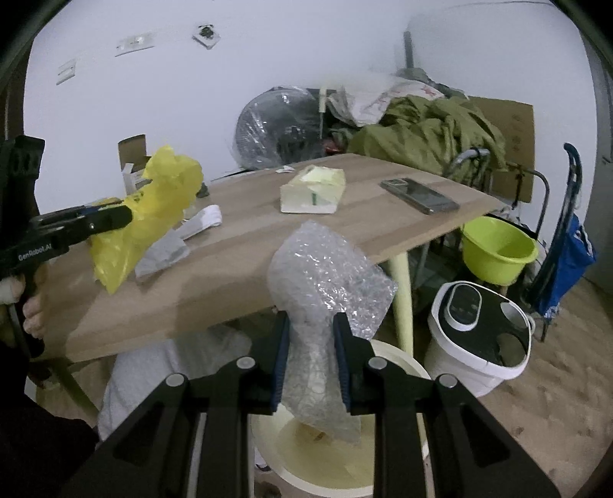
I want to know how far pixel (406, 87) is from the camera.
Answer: That's 0.806 m.
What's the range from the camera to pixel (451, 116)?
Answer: 0.587 m, roughly.
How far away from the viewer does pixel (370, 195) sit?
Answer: 0.414 m from the camera.
